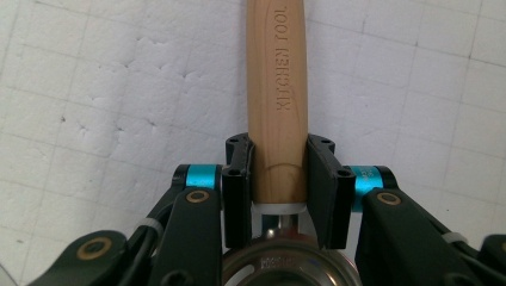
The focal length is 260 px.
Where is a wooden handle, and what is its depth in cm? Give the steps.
Pixel: (276, 30)
Endpoints: (248, 101), (307, 101)
Apparent span = 307 - 248 = 59 px
Real span ~ 1.9 cm
Depth = focal length * real span / apparent span = 260 * 1.9 / 59 = 8.4 cm
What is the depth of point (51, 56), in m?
0.11
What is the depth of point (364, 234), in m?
0.07
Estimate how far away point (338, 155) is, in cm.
11.1
